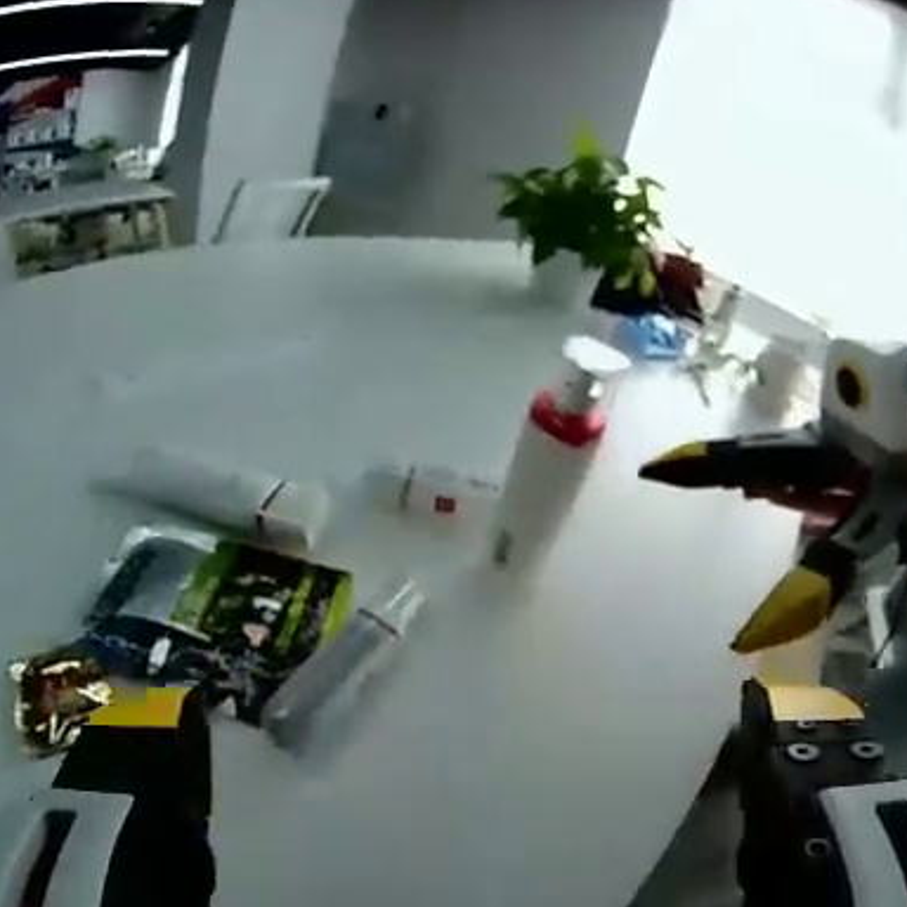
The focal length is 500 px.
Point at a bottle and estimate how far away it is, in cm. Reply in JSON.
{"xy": [565, 419], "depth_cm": 26.7}
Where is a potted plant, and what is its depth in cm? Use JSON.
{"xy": [586, 218], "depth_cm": 87.0}
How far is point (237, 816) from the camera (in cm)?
17.2
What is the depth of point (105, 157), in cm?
255.6
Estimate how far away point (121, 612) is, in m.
0.23
